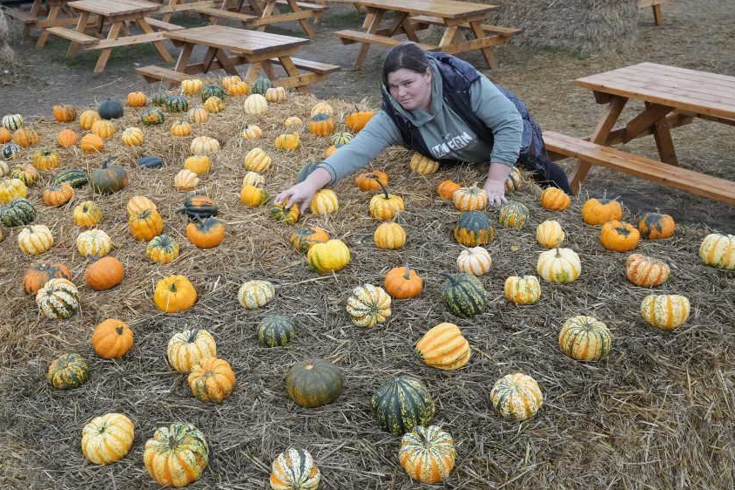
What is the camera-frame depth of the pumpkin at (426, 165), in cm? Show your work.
Edge pixels: (410, 158), (437, 171)
Physical span across the view ≈ 23.0 cm
Span in pixels = sqrt((437 - 410)^2 + (171 - 158)^2) = 30 px
Focal length ≈ 620 px
Depth = focal length * physical span / span in pixels = 620 * 23.0 / 30 = 475.3 cm
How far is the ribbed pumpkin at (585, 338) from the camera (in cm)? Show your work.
Edge pixels: (558, 338), (612, 338)
Physical span across the view ≈ 24.4 cm
Span in pixels = 612 - 558 = 54 px
Depth = focal length * physical span / span in pixels = 620 * 24.4 / 54 = 280.1 cm
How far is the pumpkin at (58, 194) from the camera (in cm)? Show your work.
Edge pixels: (42, 194), (74, 194)
Physical span across the view ≈ 23.7 cm
Span in pixels = 74 - 42 = 32 px
Depth = focal length * physical span / span in pixels = 620 * 23.7 / 32 = 459.2 cm
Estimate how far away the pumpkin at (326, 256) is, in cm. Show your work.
Edge pixels: (306, 256), (350, 256)
Physical span across the view ≈ 25.5 cm
Span in pixels = 350 - 306 = 44 px
Depth = focal length * physical span / span in pixels = 620 * 25.5 / 44 = 359.3 cm
